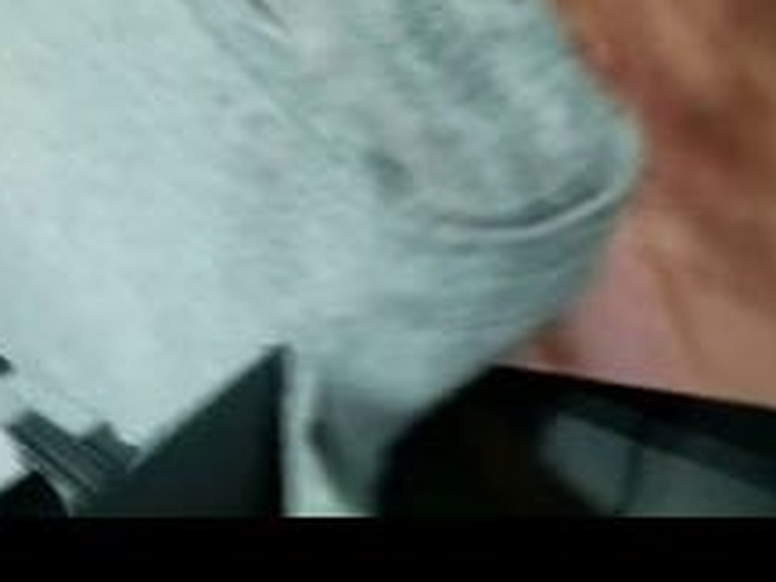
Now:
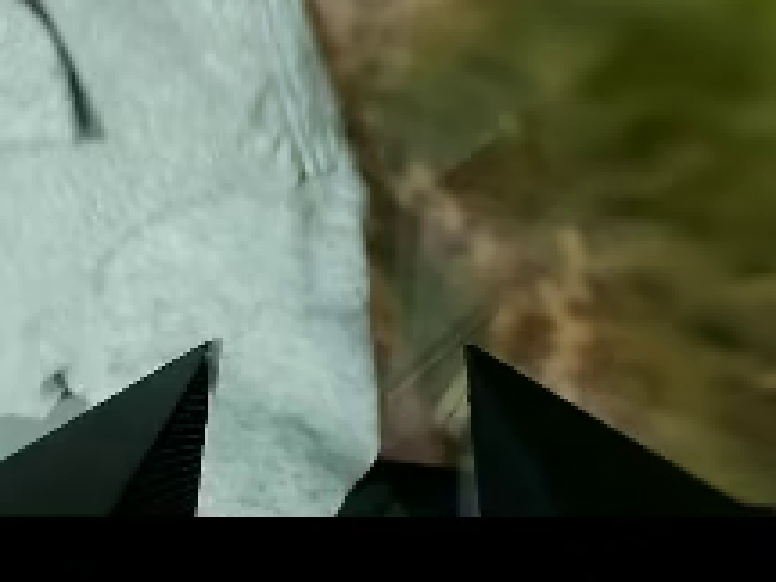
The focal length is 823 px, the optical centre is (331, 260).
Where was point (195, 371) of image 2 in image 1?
on the gripper
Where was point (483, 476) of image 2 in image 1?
on the gripper
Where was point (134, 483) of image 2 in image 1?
on the gripper
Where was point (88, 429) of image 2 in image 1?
on the gripper
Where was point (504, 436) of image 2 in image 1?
on the gripper
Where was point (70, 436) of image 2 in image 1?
on the gripper
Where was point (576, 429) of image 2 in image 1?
on the gripper
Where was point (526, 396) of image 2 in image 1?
on the gripper
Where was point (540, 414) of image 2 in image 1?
on the gripper
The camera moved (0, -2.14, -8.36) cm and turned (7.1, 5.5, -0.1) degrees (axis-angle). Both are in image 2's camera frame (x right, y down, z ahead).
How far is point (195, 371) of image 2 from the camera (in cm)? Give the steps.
In image 1: it moves with the camera, so can't triangulate
Estimated depth ≈ 14.9 cm
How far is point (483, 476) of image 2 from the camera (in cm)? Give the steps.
In image 1: it moves with the camera, so can't triangulate
Estimated depth ≈ 15.6 cm
